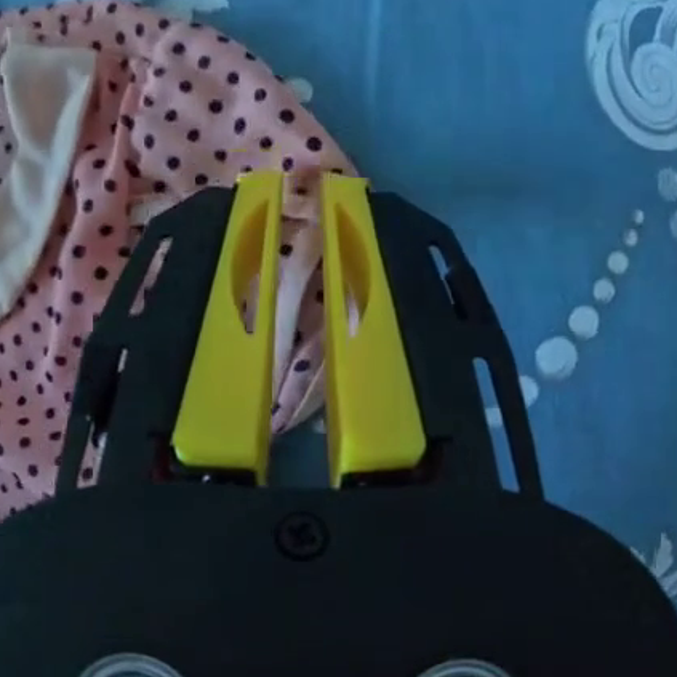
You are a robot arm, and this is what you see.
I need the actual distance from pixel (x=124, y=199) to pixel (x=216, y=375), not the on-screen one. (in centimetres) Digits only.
16.4
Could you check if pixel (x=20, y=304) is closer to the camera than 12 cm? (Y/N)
N.
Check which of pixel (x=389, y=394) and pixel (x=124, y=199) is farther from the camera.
pixel (x=124, y=199)
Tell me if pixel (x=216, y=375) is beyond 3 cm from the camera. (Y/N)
Y.
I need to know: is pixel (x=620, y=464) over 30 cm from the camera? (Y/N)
N.
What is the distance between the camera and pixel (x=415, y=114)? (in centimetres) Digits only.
17.8
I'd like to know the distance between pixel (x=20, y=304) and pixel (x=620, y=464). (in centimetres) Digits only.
32.2
